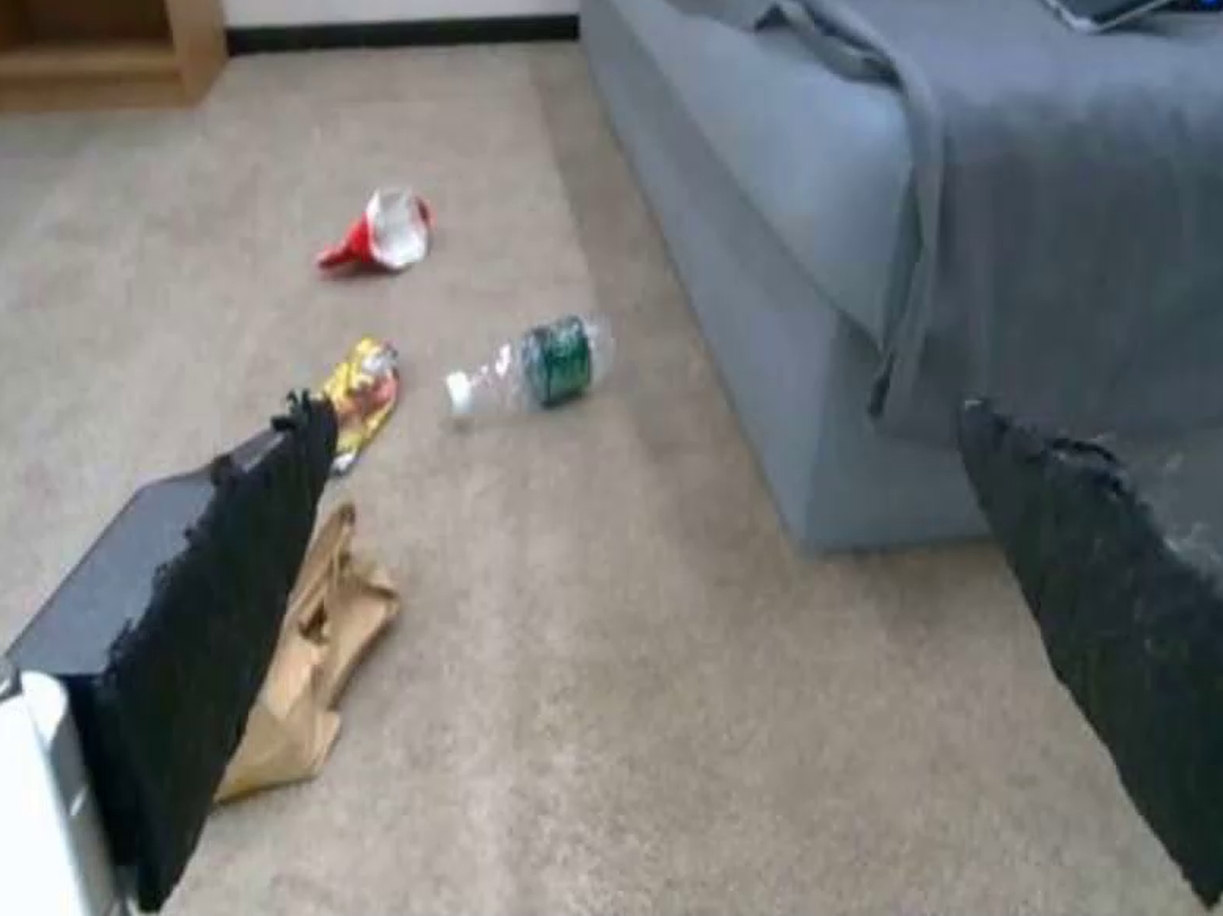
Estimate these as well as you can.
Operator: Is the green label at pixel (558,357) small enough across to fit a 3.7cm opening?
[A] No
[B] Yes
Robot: [A]
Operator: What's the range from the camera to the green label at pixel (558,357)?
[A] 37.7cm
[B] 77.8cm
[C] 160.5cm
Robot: [B]
